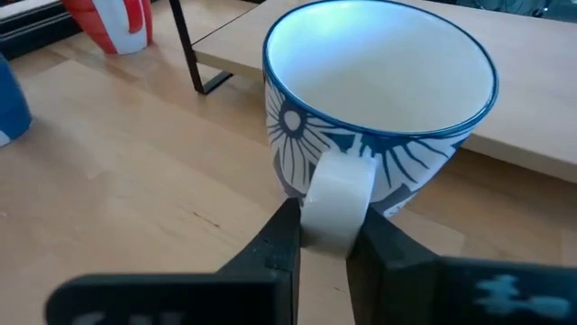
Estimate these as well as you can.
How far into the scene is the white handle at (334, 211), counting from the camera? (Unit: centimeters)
8
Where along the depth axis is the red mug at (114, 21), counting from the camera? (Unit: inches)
12
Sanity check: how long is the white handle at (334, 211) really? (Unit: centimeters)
3
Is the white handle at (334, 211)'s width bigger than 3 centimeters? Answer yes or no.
no
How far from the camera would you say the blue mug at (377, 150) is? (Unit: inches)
3
